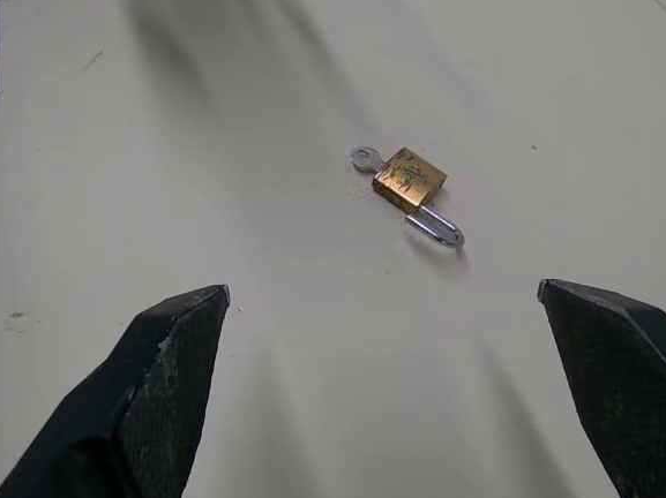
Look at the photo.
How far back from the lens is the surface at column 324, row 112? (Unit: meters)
0.219m.
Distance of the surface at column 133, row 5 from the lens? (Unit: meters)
0.241m.
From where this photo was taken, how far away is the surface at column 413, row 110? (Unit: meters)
0.224m.
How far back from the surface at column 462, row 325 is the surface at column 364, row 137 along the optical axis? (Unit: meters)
0.042m.
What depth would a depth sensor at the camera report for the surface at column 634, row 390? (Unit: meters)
0.069m.
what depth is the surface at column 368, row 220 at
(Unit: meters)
0.191m.
